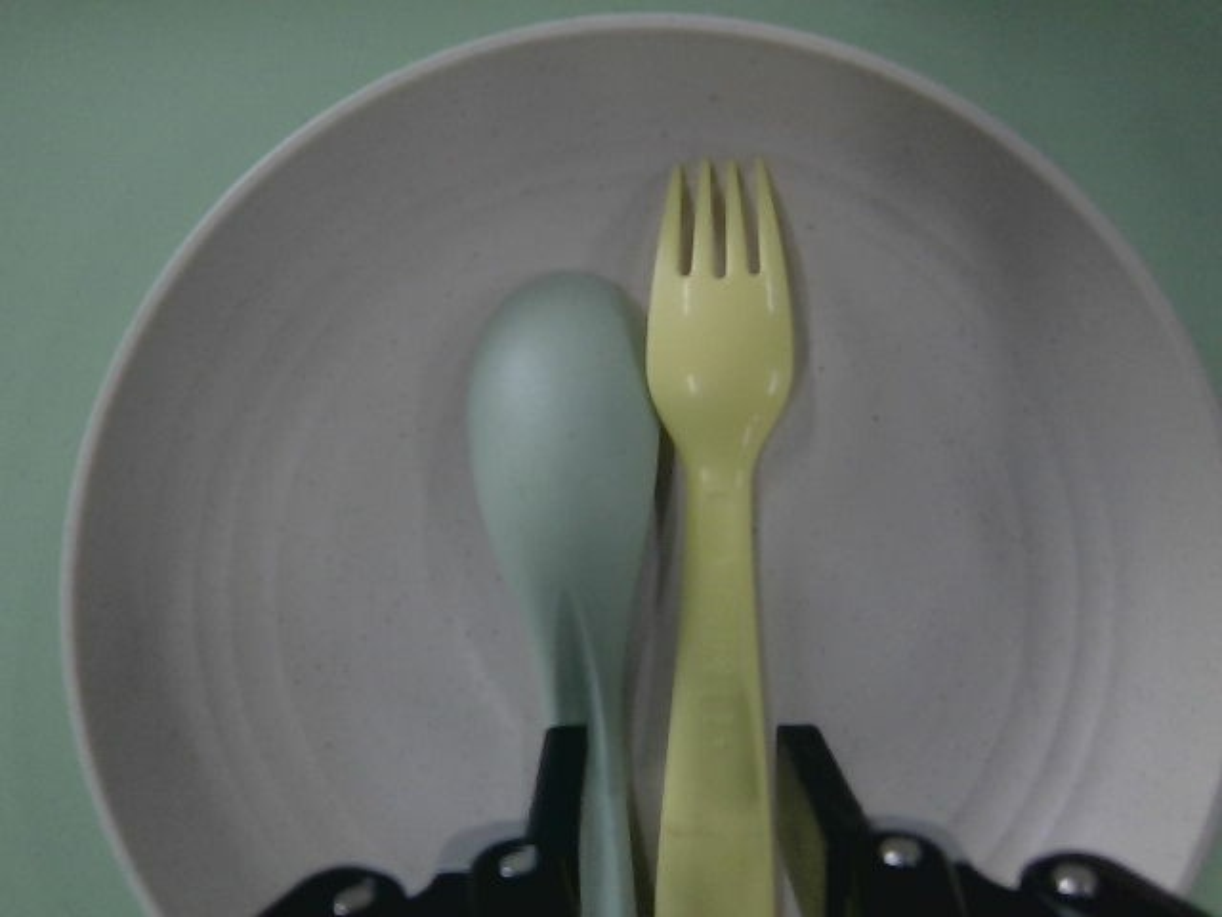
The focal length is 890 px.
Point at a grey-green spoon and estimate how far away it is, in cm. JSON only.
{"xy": [564, 440], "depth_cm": 15.8}
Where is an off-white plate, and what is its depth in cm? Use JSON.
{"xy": [993, 575], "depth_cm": 17.0}
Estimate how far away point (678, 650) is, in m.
0.17
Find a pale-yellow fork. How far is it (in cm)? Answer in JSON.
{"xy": [722, 383], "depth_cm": 16.0}
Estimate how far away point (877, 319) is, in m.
0.17
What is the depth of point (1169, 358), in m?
0.15
